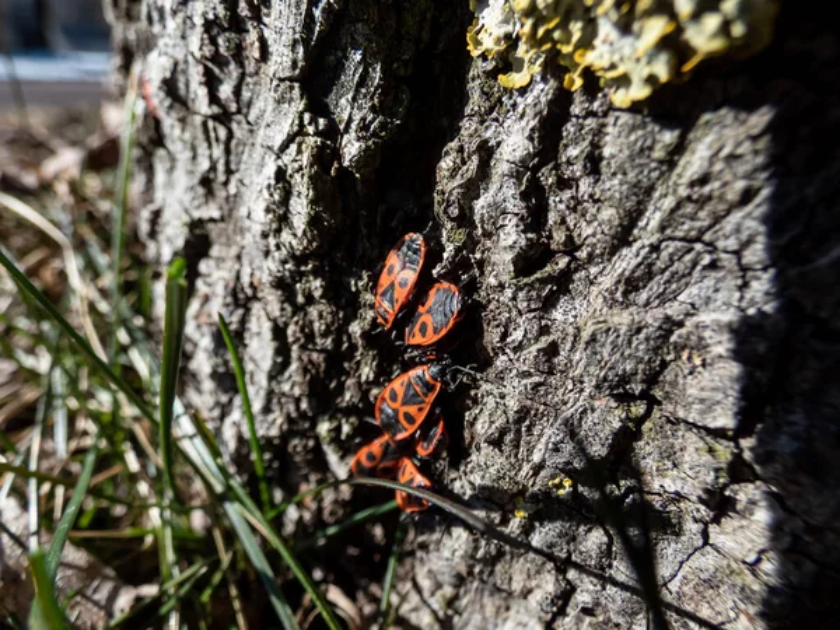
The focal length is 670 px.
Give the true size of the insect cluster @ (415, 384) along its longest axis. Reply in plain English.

It's 1.1 inches long.

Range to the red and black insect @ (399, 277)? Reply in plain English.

Around 2.5 inches.

